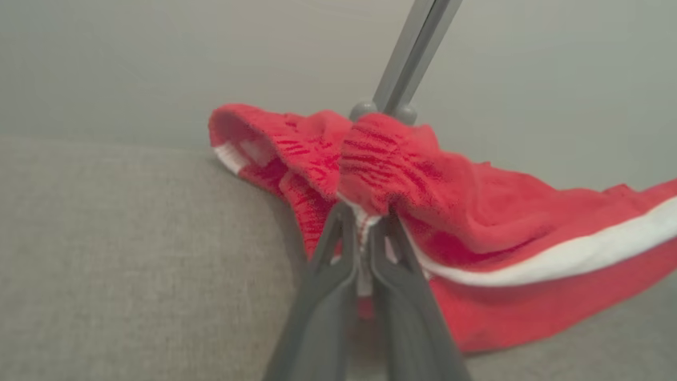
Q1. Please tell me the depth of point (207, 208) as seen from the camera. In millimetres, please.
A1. about 161 mm

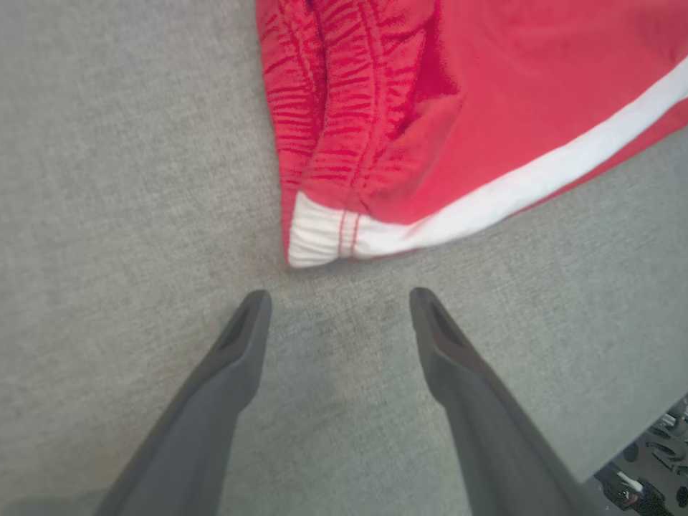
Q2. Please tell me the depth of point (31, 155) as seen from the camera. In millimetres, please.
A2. about 101 mm

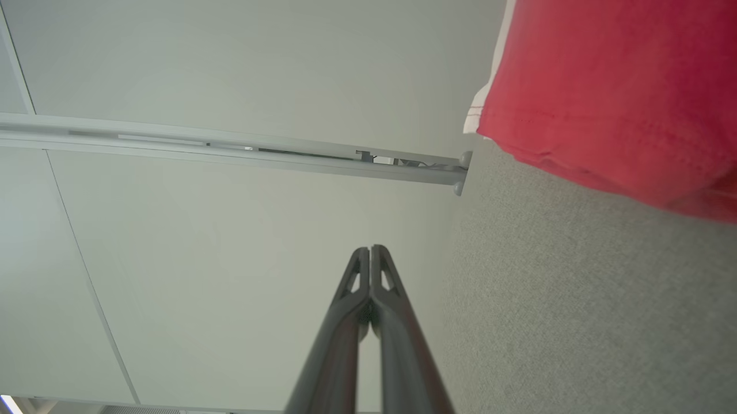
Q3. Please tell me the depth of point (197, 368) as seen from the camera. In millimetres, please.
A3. about 879 mm

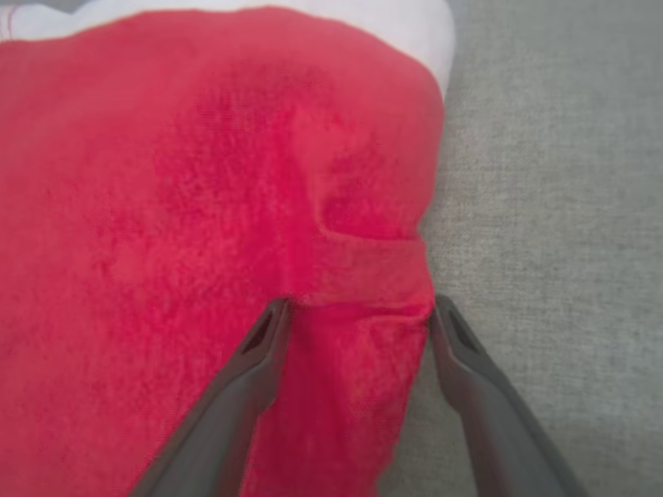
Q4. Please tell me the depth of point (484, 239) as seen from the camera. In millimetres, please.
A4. about 104 mm

